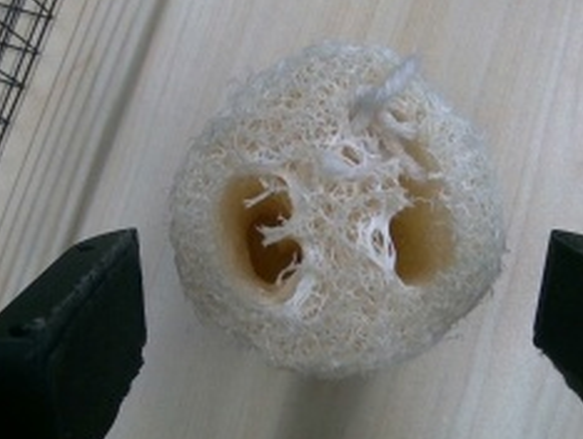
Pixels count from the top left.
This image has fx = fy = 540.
Q1. I need the width of the pale loofah sponge at x=335, y=230. Reply in plain English.
A1. The span of the pale loofah sponge at x=335, y=230 from edge to edge is 5.8 cm.

Q2. From the camera, how far is the pale loofah sponge at x=335, y=230? Reply in plain English.
A2. The pale loofah sponge at x=335, y=230 has a depth from the camera of 9.9 cm.

